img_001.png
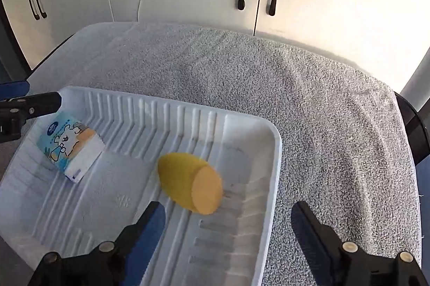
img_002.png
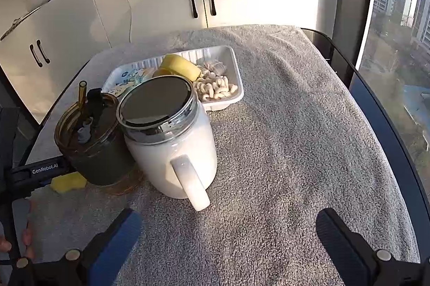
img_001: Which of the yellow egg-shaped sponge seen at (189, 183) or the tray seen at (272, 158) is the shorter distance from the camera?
the yellow egg-shaped sponge
